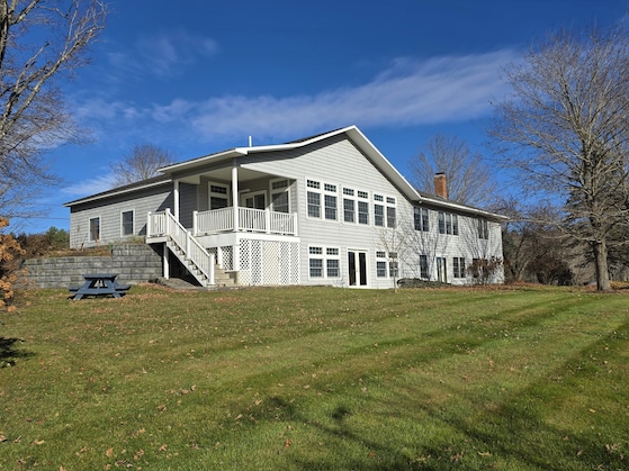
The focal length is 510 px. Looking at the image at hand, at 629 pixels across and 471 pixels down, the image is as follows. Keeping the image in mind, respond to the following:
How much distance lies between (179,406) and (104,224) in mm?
23285

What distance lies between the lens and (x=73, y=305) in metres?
12.2

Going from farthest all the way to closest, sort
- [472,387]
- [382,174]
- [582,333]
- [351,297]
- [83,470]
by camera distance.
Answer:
1. [382,174]
2. [351,297]
3. [582,333]
4. [472,387]
5. [83,470]

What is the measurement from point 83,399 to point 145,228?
1949cm

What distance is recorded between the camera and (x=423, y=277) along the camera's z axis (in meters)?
28.1

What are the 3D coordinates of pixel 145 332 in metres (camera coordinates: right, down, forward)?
(-2.90, 1.66, 8.92)

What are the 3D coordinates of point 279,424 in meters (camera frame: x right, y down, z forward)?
(-0.30, 1.63, 4.47)

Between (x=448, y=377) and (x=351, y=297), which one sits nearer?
(x=448, y=377)

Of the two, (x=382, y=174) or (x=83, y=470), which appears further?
(x=382, y=174)

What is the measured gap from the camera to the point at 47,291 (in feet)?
50.7

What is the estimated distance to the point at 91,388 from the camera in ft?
18.7

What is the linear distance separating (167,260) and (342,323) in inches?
470

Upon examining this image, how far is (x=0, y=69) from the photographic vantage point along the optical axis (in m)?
9.82

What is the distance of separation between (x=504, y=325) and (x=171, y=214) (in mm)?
14690

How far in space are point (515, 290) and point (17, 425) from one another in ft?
58.3

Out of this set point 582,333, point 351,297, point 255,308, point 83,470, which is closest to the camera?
point 83,470

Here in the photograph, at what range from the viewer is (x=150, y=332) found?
8.90 m

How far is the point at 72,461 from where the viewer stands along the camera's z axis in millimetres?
3942

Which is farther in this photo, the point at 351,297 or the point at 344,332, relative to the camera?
the point at 351,297

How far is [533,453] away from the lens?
379 centimetres

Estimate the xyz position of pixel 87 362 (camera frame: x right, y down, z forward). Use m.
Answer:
(-2.98, 1.66, 6.81)

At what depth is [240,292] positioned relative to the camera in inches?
609

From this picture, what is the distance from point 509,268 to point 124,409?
115ft
